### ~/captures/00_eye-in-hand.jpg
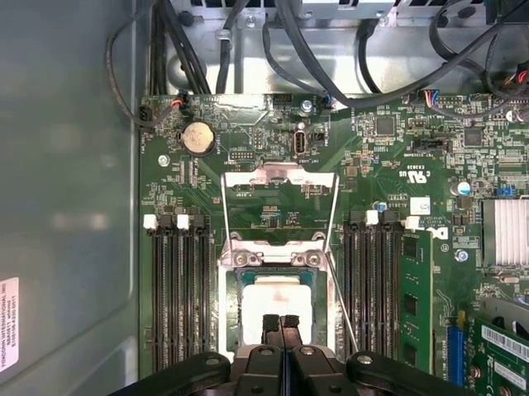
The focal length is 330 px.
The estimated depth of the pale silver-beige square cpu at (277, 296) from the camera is 21 centimetres.
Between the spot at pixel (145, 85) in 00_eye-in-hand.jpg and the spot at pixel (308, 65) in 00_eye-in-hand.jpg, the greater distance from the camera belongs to the spot at pixel (145, 85) in 00_eye-in-hand.jpg.
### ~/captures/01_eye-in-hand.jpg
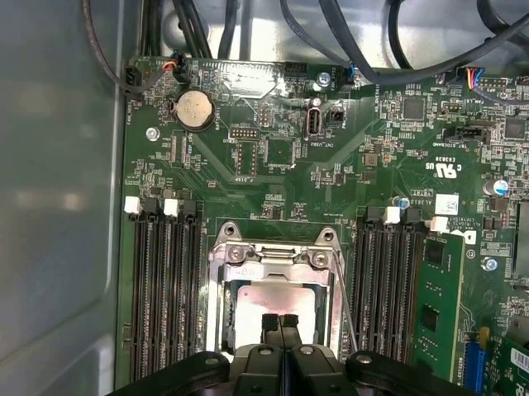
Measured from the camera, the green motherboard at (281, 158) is 18 centimetres away.
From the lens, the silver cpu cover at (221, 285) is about 18 centimetres away.
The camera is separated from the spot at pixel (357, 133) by 18 centimetres.
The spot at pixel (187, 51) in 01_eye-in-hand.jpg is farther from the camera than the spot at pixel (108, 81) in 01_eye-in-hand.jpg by 3 centimetres.
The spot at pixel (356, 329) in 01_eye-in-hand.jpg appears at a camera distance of 19 centimetres.
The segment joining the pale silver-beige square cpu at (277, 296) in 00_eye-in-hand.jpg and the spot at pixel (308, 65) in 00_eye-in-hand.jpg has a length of 14 centimetres.
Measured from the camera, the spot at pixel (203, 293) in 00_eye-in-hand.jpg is 21 centimetres away.
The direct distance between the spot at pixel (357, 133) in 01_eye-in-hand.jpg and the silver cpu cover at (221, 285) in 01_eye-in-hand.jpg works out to 11 centimetres.
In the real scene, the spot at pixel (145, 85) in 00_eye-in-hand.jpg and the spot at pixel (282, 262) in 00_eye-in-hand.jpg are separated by 15 centimetres, point to point.
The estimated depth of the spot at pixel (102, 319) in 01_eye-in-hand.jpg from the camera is 18 centimetres.
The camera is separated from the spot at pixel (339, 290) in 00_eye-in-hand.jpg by 21 centimetres.
